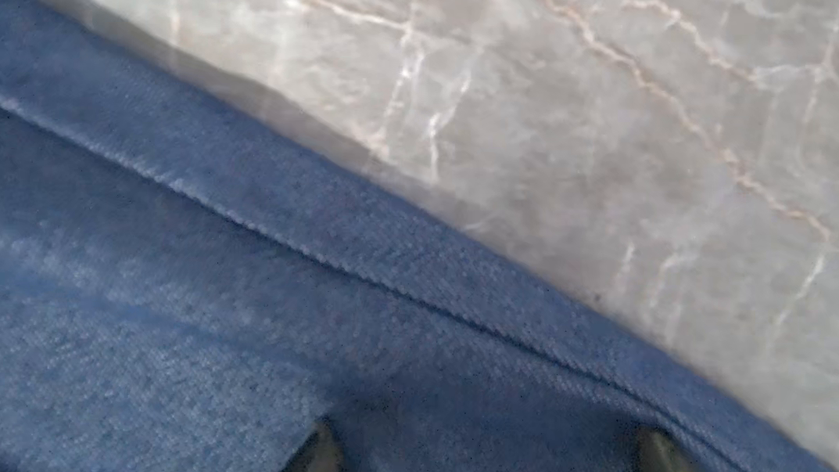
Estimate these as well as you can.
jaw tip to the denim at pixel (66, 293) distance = 7.3 centimeters.
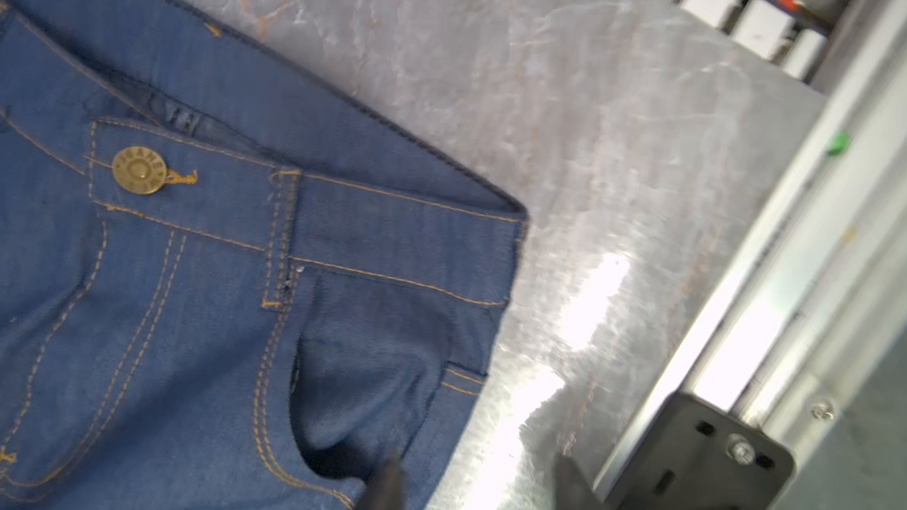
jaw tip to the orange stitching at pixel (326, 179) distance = 13.8 centimeters.
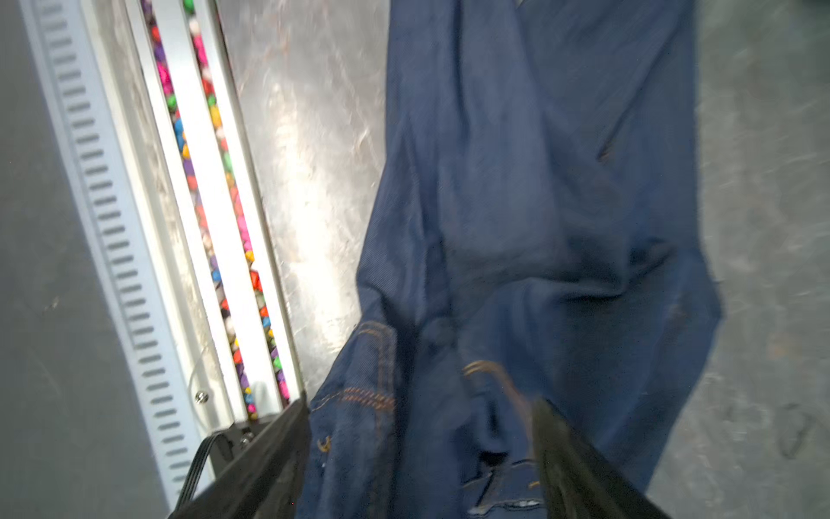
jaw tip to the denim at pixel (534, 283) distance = 15.6 centimeters.
